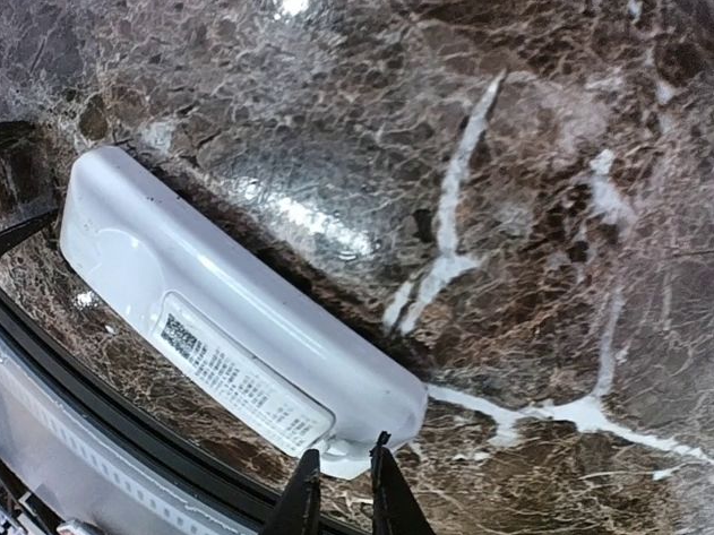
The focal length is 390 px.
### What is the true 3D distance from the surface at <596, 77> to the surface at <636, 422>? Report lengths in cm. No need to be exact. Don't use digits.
Eleven centimetres

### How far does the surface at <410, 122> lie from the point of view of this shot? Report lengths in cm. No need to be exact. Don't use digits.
Eight centimetres

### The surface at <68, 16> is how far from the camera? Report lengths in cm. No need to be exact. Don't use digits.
Nine centimetres

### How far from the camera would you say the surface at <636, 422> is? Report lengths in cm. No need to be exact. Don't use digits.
Ten centimetres

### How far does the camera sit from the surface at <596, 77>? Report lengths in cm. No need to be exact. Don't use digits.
Seven centimetres

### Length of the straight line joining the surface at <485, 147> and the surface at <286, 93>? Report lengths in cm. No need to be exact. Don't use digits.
Five centimetres

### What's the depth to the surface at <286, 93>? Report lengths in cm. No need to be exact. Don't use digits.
Nine centimetres

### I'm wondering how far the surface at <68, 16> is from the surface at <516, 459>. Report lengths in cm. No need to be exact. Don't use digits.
Twenty-two centimetres

